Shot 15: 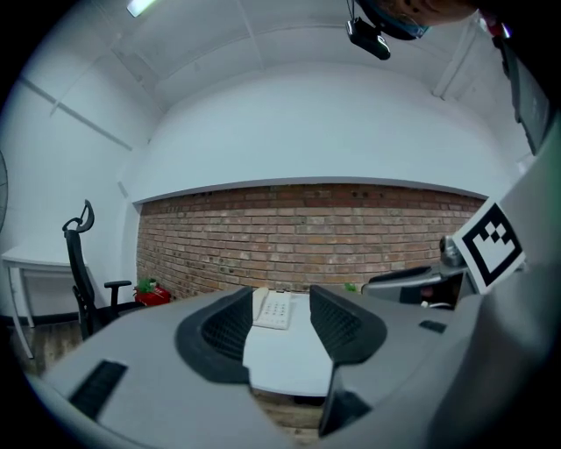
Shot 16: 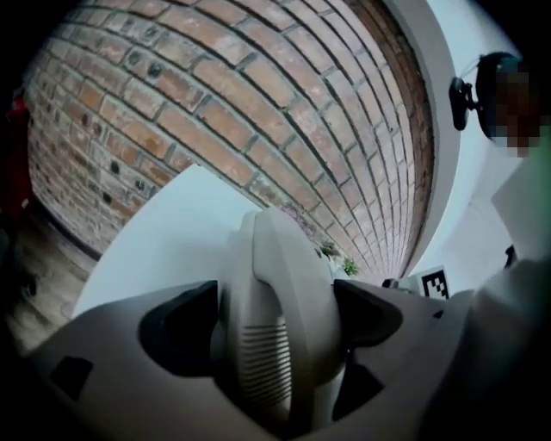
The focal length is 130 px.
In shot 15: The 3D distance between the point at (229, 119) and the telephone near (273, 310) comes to 1376 mm.
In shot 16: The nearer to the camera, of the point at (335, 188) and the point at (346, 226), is the point at (335, 188).
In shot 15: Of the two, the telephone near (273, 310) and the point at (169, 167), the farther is the point at (169, 167).
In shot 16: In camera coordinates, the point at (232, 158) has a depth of 242 mm.
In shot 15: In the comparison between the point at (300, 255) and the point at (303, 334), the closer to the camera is the point at (303, 334).
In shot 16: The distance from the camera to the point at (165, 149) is 194 mm.
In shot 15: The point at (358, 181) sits 706 mm from the camera.
